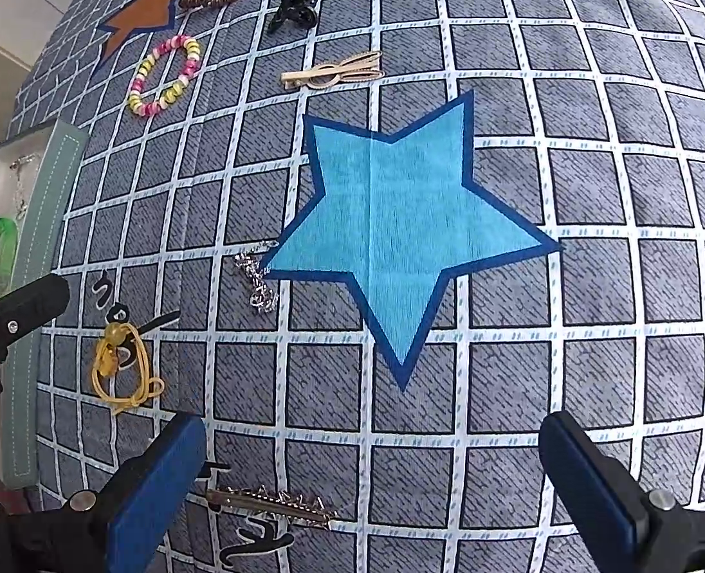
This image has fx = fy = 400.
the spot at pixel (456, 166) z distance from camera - 168 millimetres
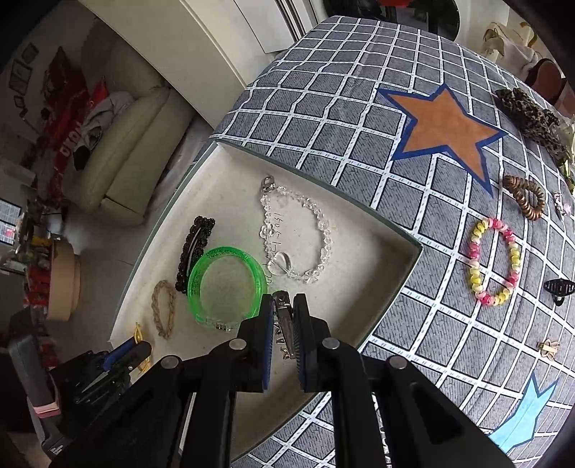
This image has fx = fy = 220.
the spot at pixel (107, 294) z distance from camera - 1130 millimetres
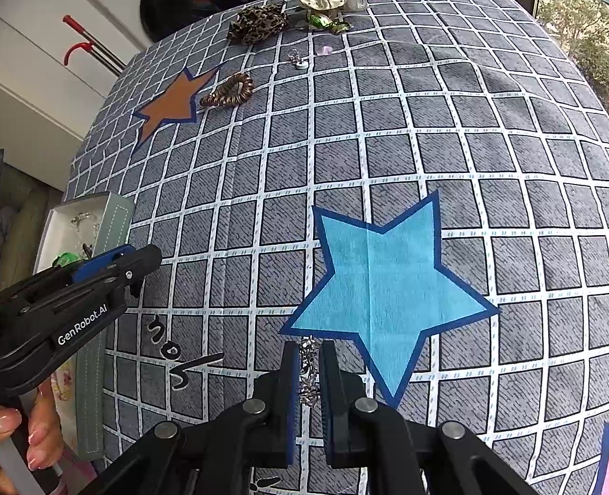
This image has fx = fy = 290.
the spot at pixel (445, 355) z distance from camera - 144 millimetres
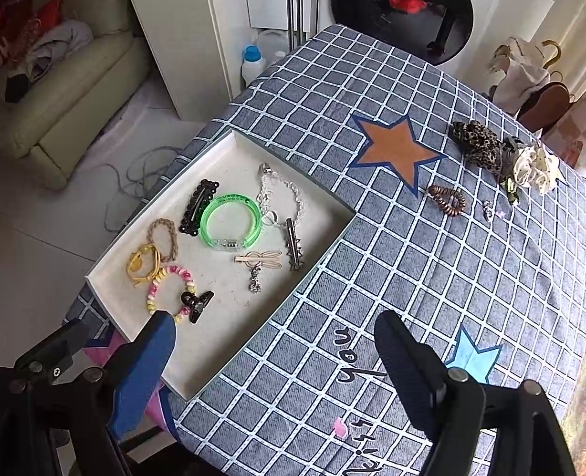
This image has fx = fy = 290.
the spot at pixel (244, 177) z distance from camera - 391 millimetres
